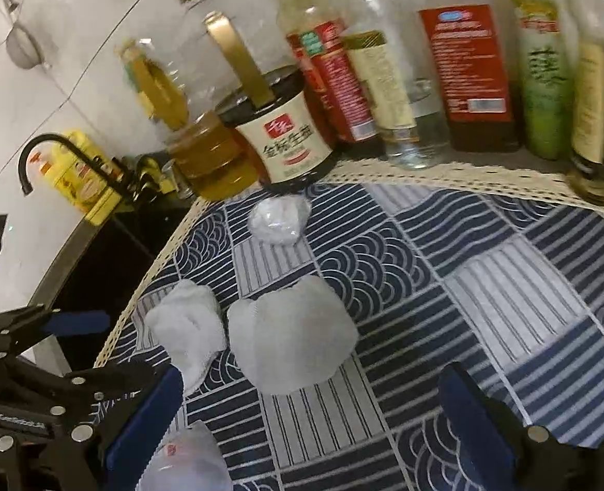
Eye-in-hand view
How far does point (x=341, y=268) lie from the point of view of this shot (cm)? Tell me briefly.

Its depth is about 24.5 centimetres.

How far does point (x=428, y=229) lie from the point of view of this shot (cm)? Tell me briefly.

Its depth is about 23.1 centimetres.

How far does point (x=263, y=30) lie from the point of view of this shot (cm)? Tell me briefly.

Its depth is about 26.5 centimetres.

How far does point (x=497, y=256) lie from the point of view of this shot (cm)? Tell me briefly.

Its depth is about 18.9 centimetres.

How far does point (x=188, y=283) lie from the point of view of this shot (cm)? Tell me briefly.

Its depth is about 26.8 centimetres.

